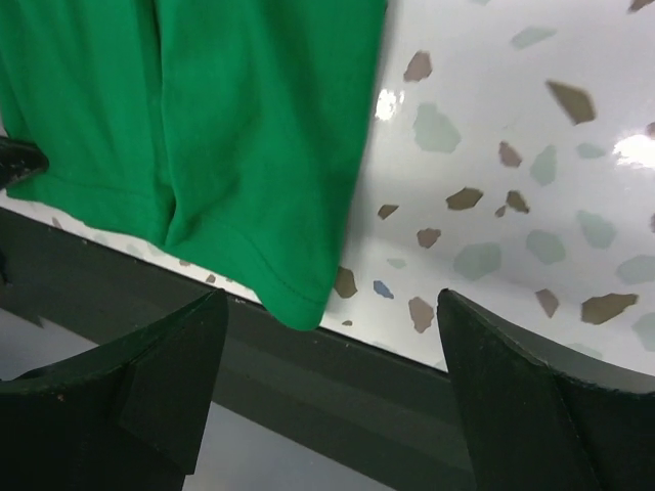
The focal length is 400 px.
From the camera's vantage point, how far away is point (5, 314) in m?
0.415

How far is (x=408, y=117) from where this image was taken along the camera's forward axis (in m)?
0.149

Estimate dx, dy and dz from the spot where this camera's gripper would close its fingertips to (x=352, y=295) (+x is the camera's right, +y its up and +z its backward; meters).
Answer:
(0.010, -0.004, -0.054)

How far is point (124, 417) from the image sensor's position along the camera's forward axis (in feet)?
0.250

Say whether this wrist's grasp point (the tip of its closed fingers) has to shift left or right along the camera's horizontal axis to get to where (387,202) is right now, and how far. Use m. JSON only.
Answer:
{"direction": "right", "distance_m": 0.023}

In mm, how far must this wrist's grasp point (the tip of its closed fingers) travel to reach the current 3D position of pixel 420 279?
51

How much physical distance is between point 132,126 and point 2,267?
261 millimetres

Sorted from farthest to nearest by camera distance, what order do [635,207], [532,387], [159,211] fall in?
[159,211] → [635,207] → [532,387]

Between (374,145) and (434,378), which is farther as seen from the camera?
(434,378)

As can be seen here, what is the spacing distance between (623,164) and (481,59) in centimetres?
5.6

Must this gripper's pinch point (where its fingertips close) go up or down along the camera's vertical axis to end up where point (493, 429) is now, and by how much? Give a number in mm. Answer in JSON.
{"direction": "down", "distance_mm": 25}

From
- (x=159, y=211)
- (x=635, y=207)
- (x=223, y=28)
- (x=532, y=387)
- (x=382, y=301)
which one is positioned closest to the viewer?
(x=532, y=387)

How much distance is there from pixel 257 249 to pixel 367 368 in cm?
8.9

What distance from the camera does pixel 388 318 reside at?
0.201 m

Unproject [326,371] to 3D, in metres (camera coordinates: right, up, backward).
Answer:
(-0.005, -0.070, -0.236)

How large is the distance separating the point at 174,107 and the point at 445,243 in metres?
0.128

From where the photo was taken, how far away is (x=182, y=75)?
0.544 feet

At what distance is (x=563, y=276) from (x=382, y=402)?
123 mm

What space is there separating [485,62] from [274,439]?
0.921ft

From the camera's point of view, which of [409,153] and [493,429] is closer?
[493,429]

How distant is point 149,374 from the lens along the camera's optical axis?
0.284 ft

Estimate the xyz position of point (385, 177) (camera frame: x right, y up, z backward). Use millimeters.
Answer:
(20, 30, -165)

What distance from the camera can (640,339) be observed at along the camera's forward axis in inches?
5.97

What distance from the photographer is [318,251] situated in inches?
7.25

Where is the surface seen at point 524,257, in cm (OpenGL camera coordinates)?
(7.3, -0.2, -15.6)

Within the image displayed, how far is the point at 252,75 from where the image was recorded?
0.161m
